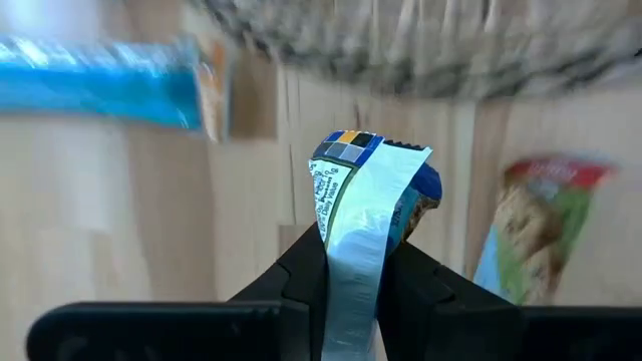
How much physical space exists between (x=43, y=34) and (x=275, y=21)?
0.11 metres

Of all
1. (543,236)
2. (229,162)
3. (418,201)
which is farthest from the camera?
(229,162)

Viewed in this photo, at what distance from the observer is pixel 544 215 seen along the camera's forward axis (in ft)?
0.41

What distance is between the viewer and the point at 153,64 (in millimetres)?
129

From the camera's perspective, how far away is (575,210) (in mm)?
125

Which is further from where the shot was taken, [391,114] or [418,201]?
[391,114]

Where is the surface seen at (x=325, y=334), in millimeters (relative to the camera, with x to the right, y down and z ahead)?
(0, 38, 81)

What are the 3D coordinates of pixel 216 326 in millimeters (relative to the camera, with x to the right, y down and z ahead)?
(-11, 15, 34)

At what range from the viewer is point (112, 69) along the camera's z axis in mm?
130

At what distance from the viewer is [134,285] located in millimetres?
160

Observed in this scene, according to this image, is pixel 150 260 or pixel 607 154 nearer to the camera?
pixel 607 154

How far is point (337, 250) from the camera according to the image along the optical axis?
7.6 centimetres

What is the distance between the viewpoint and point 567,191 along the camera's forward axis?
0.413ft

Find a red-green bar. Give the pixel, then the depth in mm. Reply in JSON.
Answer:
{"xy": [530, 233], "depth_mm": 126}

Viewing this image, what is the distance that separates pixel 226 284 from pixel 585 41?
0.617 feet

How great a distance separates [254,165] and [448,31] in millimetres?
101

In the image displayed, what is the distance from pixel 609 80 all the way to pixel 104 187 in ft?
0.74

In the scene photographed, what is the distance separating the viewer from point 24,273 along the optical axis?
16.4cm

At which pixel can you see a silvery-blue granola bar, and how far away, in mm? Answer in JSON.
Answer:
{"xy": [363, 217], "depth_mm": 76}
